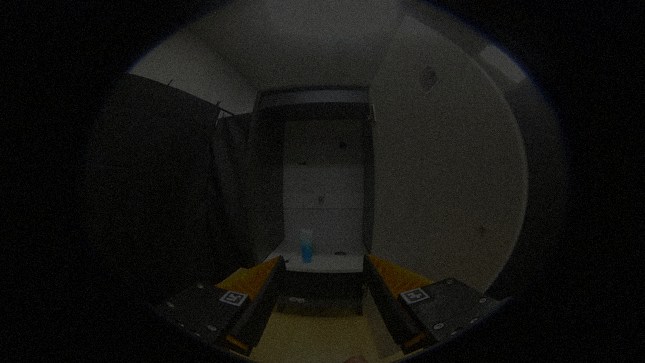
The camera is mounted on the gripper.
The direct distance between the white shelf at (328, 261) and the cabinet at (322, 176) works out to 39.7 centimetres.
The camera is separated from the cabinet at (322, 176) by 71.1 centimetres.
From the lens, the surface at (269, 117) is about 52.1 centimetres away.
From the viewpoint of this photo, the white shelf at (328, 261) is 50.2 centimetres away.
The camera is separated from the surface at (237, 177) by 99.8 centimetres.
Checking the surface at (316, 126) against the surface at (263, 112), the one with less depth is the surface at (263, 112).
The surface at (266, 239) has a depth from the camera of 50.8 centimetres.
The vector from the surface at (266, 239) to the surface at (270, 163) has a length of 30.5 centimetres.
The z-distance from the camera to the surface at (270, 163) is 56.6 centimetres.
